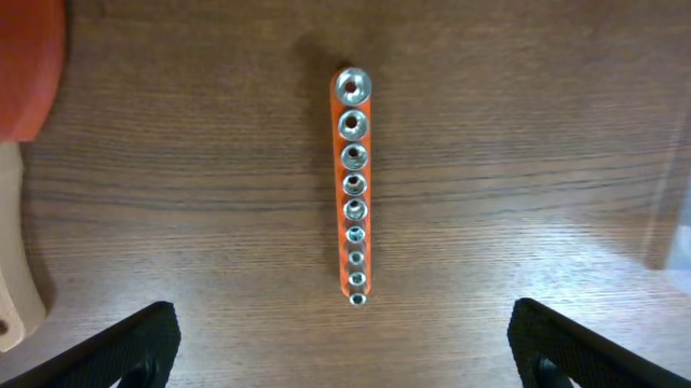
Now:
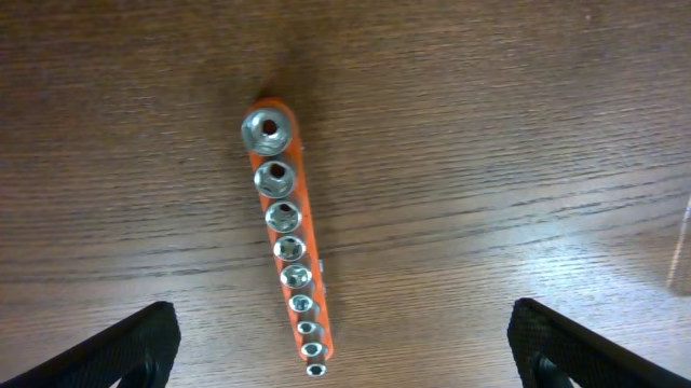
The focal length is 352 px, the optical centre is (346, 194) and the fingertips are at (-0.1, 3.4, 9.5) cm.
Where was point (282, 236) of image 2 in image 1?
[349, 174]
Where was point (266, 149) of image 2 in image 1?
[349, 99]
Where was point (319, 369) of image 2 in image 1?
[360, 298]
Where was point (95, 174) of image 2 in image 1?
[201, 116]
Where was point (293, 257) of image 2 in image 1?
[355, 192]
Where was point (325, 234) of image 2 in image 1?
[375, 185]
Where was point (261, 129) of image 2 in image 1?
[344, 87]
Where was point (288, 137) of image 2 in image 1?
[366, 93]
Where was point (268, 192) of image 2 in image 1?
[345, 136]
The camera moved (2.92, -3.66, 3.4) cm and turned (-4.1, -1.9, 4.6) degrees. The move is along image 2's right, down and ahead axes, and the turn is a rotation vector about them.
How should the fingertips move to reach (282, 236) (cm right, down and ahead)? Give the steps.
Match in image 1: (349, 174)
Lens distortion: small
Corrected for the turn = (349, 174) rotated by (4.1, 1.9, -4.6) degrees = (358, 148)
Shift in y = 148 - 236 = -88 px
Pixels from centre = 148 - 194 = -46 px
Depth = (focal length · move down - pixels from centre · move ahead) / shift = (352 · (-3.66) - (-46) · 3.4) / (-88) = (-1288.32 - (-156.4)) / (-88) = -1131.92 / (-88) = 12.9 cm
Right of the camera = (x - centre x) · depth / focal length = (282 - 346) · 12.9 / 352 = -2.3 cm
Down from the camera = (y - centre y) · depth / focal length = (236 - 194) · 12.9 / 352 = 1.5 cm
From the fingertips = (right, down, depth) - fingertips = (-2.3, 1.5, 12.9) - (-0.1, 3.4, 9.5) = (-2.2, -1.9, 3.4) cm
Between the fingers? no
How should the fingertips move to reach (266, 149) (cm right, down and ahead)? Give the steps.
Match in image 1: (349, 99)
Lens distortion: small
Corrected for the turn = (349, 99) rotated by (4.1, 1.9, -4.6) degrees = (352, 71)
Shift in x = 352 - 266 = 86 px
Pixels from centre = 352 - 346 = 6 px
Depth = (focal length · move right - pixels from centre · move ahead) / shift = (352 · 2.92 - 6 · 3.4) / 86 = (1027.84 - 20.4) / 86 = 1007.44 / 86 = 11.7 cm
Right of the camera = (x - centre x) · depth / focal length = (266 - 346) · 11.7 / 352 = -2.7 cm
Down from the camera = (y - centre y) · depth / focal length = (149 - 194) · 11.7 / 352 = -1.5 cm
From the fingertips = (right, down, depth) - fingertips = (-2.7, -1.5, 11.7) - (-0.1, 3.4, 9.5) = (-2.6, -4.9, 2.2) cm
Between the fingers? no
